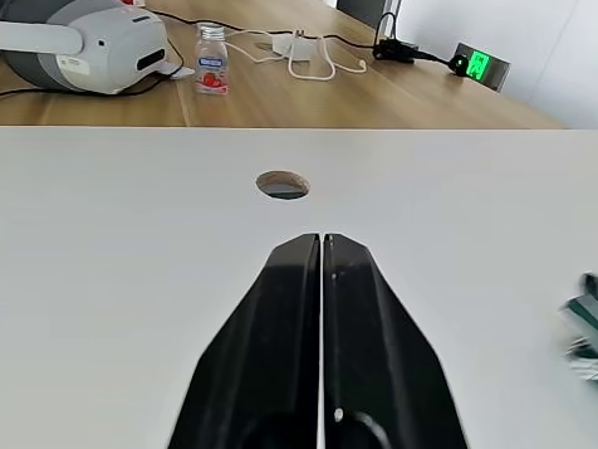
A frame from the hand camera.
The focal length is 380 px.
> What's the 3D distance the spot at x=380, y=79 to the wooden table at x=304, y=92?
190 millimetres
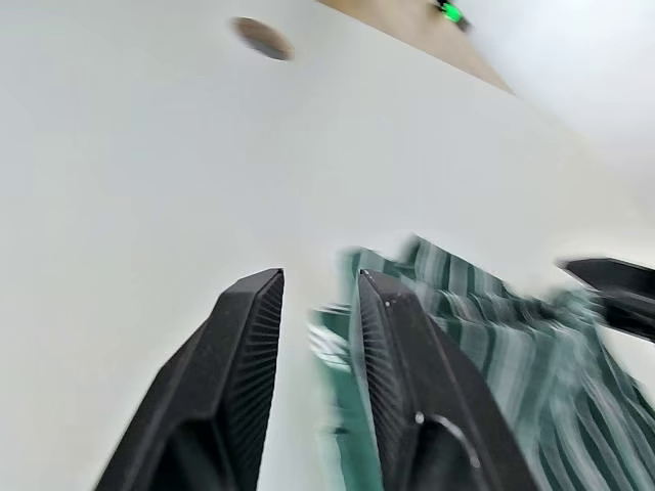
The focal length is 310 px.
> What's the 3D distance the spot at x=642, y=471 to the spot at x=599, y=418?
44 millimetres
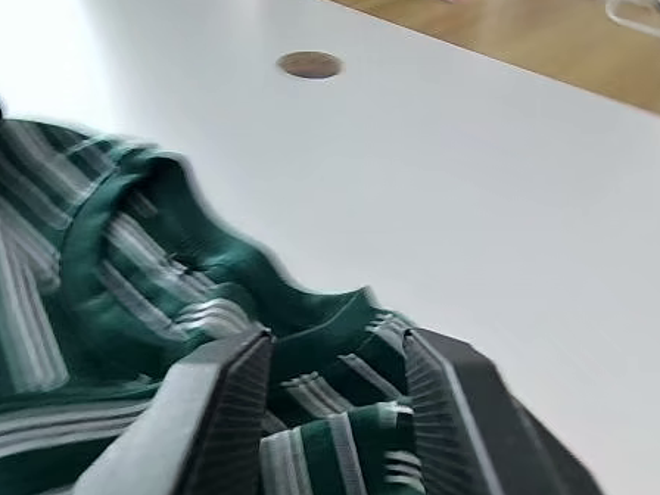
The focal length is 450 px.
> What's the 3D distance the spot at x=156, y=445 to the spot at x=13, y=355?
130 millimetres
